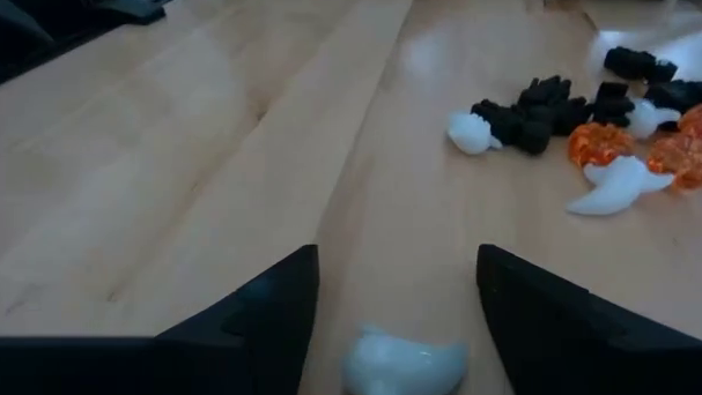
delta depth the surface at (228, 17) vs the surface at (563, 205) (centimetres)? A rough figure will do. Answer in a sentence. From the viewpoint, the surface at (228, 17) is farther than the surface at (563, 205) by approximately 15 centimeters.
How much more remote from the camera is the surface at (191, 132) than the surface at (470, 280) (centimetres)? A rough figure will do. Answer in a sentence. The front-to-back separation from the surface at (470, 280) back to the surface at (191, 132) is 6 centimeters.
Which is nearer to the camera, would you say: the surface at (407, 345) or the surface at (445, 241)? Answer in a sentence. Looking at the surface at (407, 345) and the surface at (445, 241), the camera sits closer to the surface at (407, 345).
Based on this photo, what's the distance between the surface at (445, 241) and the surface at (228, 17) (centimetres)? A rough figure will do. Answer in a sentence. distance from the surface at (445, 241) to the surface at (228, 17) is roughly 25 centimeters
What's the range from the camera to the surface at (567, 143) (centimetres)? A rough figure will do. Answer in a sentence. In this image, the depth of the surface at (567, 143) is roughly 16 centimeters.
